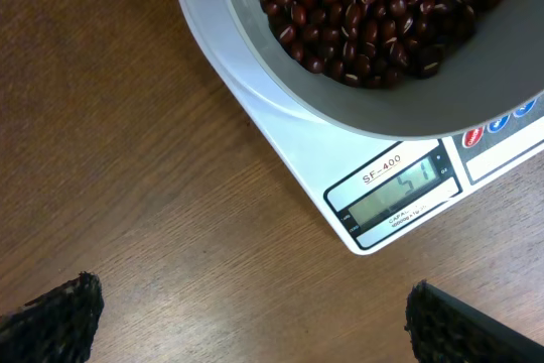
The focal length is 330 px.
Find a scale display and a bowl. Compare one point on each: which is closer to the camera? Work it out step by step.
Scale display: at (419, 175), depth ≈ 18.1 cm
Bowl: at (523, 50), depth ≈ 10.6 cm
Compare the depths: 10.6 < 18.1
Closer to the camera: bowl
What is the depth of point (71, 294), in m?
0.079
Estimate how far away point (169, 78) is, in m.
0.170
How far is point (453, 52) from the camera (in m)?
0.126
